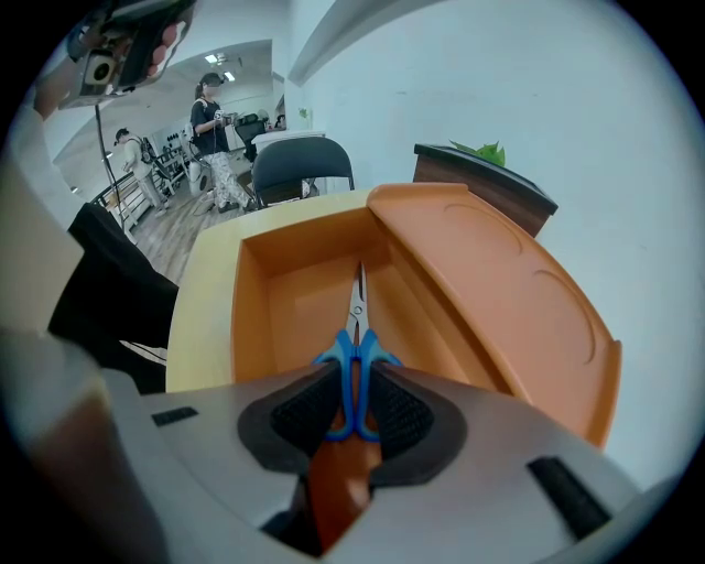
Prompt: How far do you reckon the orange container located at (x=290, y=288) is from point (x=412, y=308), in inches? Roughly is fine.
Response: I'd say 5 inches.

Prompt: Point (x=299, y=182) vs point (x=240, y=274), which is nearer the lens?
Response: Going with point (x=240, y=274).

